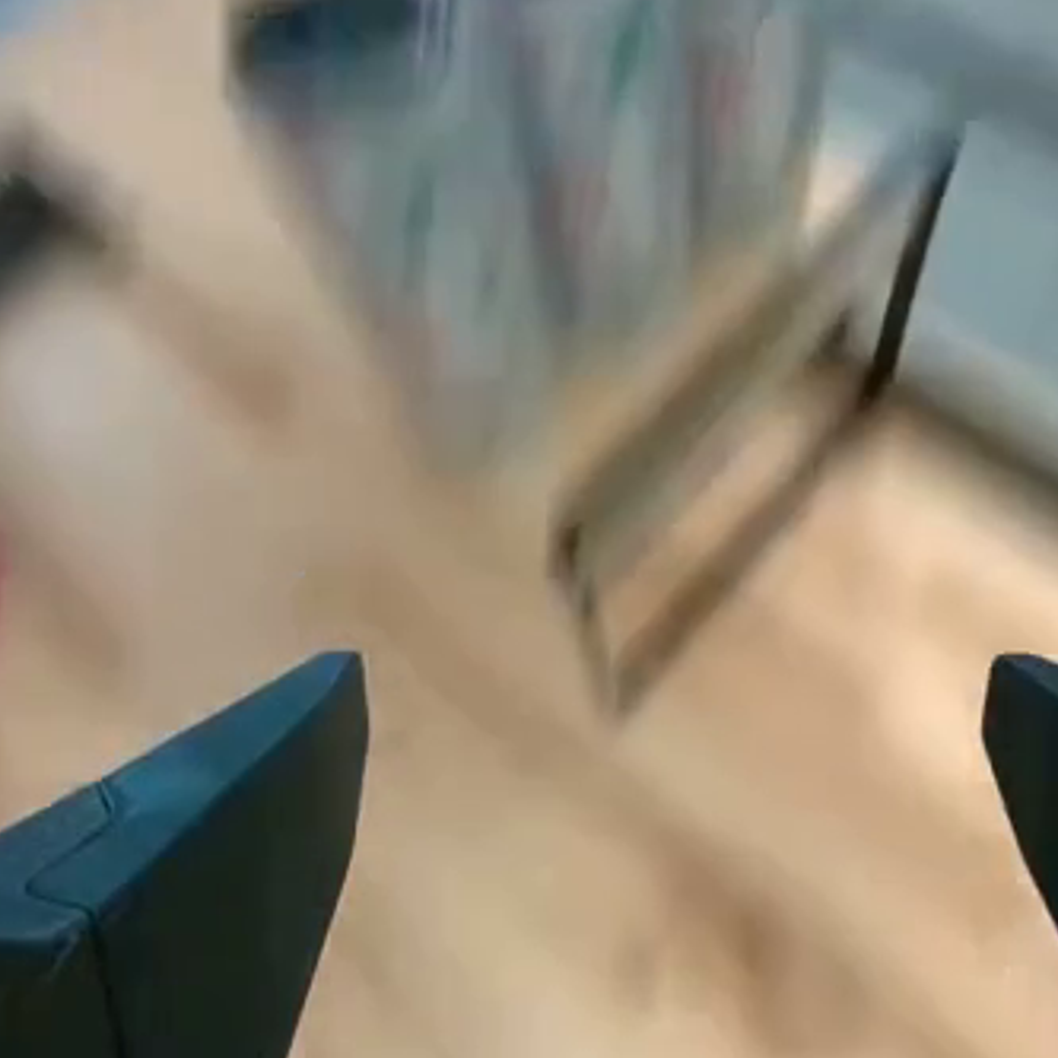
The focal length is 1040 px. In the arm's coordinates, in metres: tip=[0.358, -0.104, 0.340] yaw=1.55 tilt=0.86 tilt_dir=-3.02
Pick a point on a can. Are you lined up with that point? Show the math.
Can: at (373, 81)
Spot straight below the gripper: (770, 985)
Gap right in the picture ≈ -0.067 m
Gap up in the picture ≈ 0.154 m
Picture right, in the arm's axes = (cos(yaw), sin(yaw)) = (cos(1.55), sin(1.55)) = (0.021, 1.000)
Picture up, in the arm's axes = (-sin(yaw), cos(yaw)) = (-1.000, 0.021)
Move = gap right × picture right + gap up × picture up = -0.067 × (0.021, 1.000) + 0.154 × (-1.000, 0.021) = (-0.155, -0.064) m
New position = tip + move = (0.358, -0.104) + (-0.155, -0.064) = (0.203, -0.168) m
Distance to move = √((-0.155)² + (-0.064)²) = 0.168 m
Lined up (within 0.02 m)? 0.168 ≥ 0.02, so no
